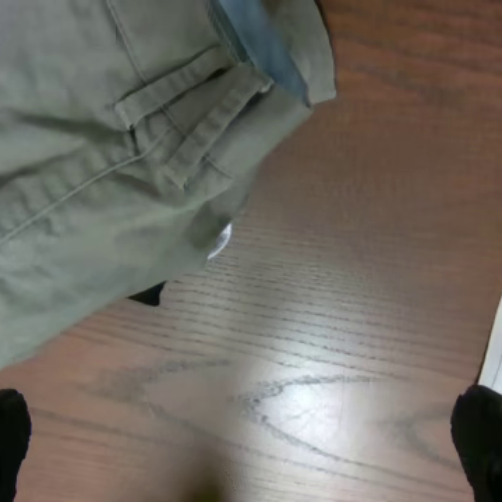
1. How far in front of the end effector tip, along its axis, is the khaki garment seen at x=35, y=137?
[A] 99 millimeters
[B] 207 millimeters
A
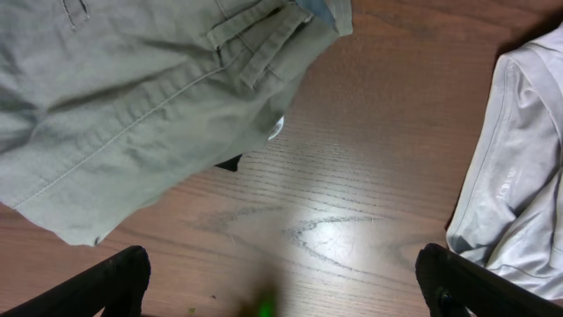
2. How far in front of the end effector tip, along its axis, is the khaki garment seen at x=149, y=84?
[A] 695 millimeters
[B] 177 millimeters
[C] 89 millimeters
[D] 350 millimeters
C
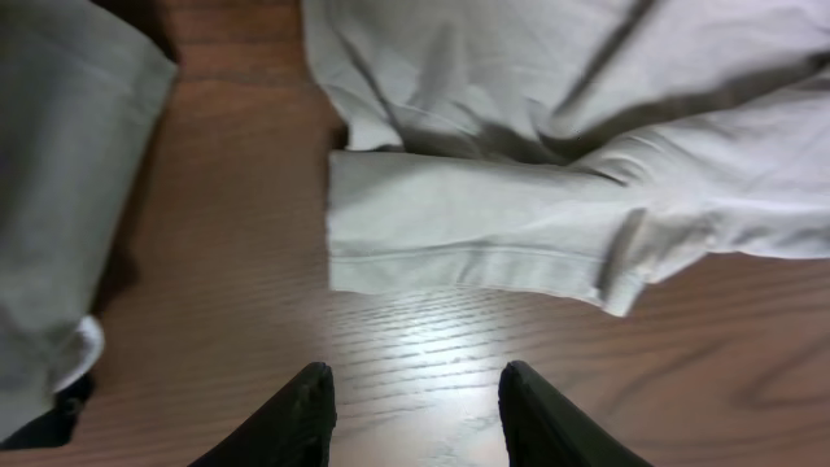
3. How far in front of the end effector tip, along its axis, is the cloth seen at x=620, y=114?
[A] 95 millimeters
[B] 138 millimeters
B
